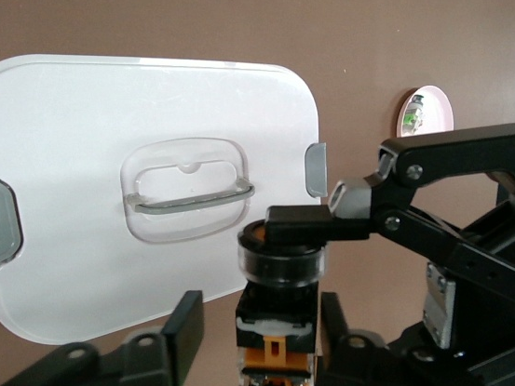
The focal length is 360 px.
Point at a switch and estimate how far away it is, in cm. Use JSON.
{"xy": [277, 307], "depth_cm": 12.5}
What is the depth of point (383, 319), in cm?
78.4
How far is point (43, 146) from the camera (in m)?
0.273
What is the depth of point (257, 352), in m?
0.133
